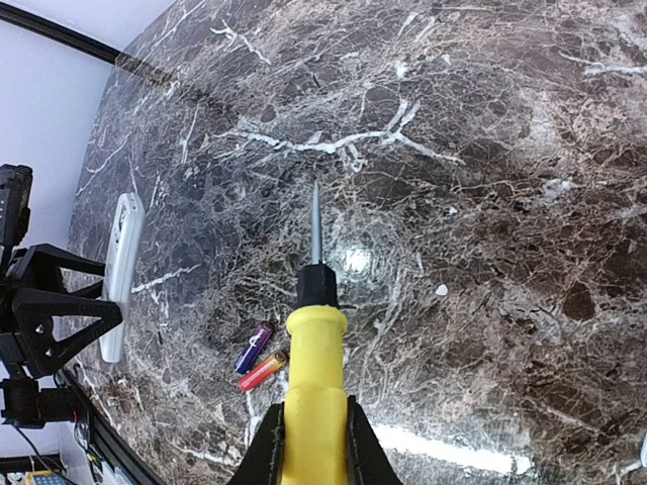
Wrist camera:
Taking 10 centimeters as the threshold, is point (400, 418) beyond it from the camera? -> Yep
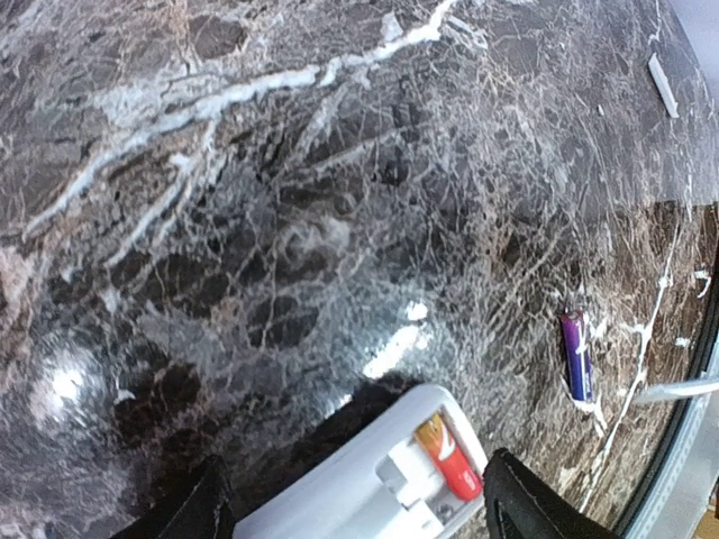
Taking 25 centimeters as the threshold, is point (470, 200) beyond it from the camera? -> Nope
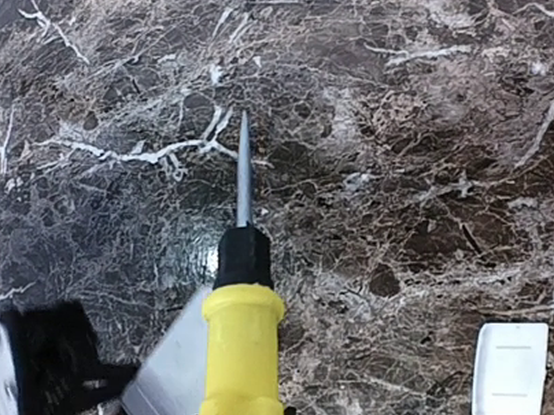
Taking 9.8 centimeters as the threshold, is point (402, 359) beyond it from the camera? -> Yep
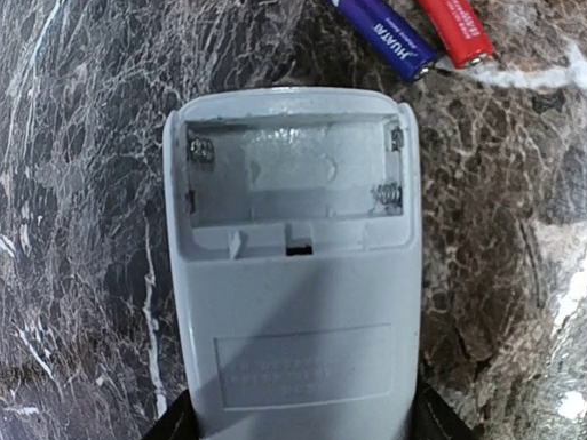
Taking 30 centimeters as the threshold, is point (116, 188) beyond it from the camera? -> Nope
